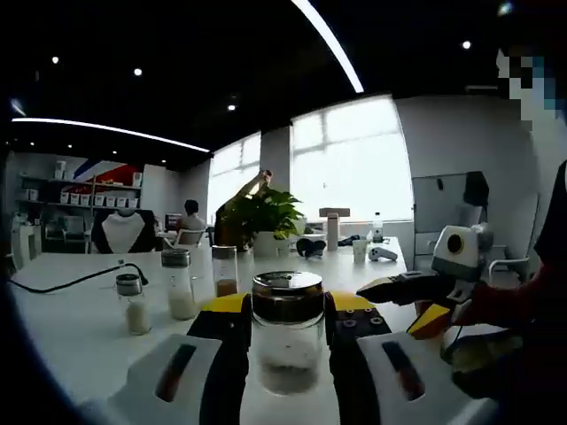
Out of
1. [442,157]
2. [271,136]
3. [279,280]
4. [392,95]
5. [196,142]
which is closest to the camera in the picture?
[279,280]

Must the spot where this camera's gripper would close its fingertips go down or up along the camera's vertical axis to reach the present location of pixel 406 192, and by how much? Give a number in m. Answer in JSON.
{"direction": "up", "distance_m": 0.281}

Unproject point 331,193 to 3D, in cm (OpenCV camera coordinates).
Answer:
(56.6, -24.9, 246.3)

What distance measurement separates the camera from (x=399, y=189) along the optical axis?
77.12 inches

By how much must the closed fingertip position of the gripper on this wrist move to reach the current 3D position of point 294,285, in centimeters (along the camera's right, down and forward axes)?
(0.5, -0.8, -2.3)

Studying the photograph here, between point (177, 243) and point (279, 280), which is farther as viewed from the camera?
point (177, 243)

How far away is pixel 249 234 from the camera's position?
943 mm

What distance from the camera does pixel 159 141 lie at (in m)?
3.54

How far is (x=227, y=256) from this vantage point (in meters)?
0.35

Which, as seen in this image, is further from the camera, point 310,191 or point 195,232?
point 310,191

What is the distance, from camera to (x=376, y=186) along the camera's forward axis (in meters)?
2.12

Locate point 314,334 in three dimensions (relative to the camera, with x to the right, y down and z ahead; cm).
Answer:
(1.5, 7.5, 9.5)

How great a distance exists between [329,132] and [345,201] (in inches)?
41.29

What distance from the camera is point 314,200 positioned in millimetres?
2606

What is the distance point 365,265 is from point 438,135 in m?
2.10

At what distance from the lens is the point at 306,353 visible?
0.291ft

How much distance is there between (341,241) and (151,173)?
5.04 meters

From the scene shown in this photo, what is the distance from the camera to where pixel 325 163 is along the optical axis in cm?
253.2

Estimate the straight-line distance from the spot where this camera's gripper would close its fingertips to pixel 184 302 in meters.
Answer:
0.24

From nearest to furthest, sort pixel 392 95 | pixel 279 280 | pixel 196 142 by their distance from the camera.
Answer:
pixel 279 280, pixel 392 95, pixel 196 142

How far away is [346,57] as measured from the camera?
131.1 centimetres

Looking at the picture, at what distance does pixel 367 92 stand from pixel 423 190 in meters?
1.59

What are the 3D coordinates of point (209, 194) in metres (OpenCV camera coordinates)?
(-1.880, -0.413, 4.076)

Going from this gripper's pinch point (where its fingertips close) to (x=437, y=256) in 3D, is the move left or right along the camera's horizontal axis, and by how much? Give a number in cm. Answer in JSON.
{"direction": "right", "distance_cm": 19.5}

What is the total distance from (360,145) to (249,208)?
1947 millimetres

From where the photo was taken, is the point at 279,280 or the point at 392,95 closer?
the point at 279,280

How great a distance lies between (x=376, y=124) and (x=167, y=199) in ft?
16.62
